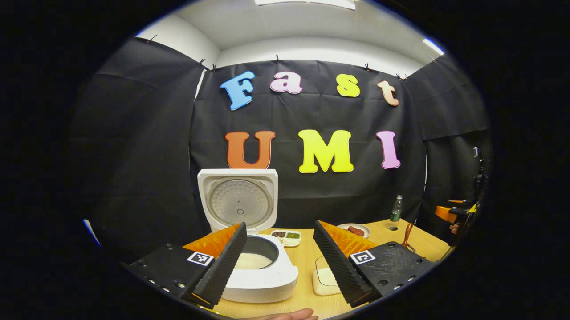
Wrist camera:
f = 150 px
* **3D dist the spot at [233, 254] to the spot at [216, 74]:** 1.277 metres
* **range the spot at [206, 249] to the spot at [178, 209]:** 0.842 metres
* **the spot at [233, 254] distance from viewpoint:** 0.089 metres
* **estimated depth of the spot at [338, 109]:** 0.824 metres
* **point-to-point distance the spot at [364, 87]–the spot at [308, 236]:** 1.180 metres
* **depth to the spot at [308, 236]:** 0.599 metres
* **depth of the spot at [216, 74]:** 0.838 metres
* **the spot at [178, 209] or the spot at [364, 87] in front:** The spot at [178, 209]
